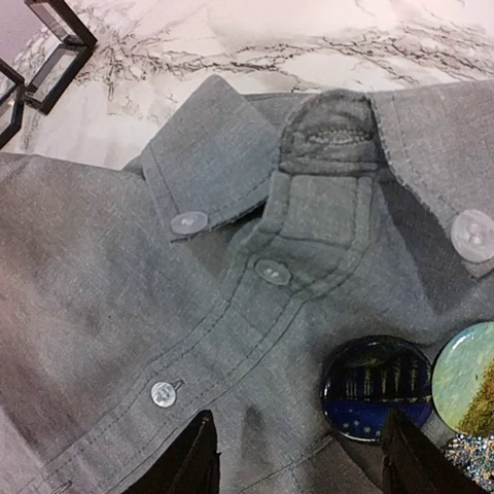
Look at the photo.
### So if I just push forward from here, do I pass within 39 millimetres of the shirt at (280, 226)? Answer yes or no.
no

### So if I just push forward from here, do I pass within 41 millimetres of the collar at (468, 144)? Answer yes or no.
no

### What is the projected distance from the fingertips to the collar at (468, 144) along the approach direction? Roughly is fine.
22 millimetres

### is the blue brooch at (493, 460) left of the jaws
Answer yes or no.
no

### Tell me the along-axis distance from the gripper's tips to the shirt. Roughly is fine.
17 millimetres

### How far into the scene is the blue brooch at (493, 460), counting from the camera? Roughly is fine.
103 millimetres

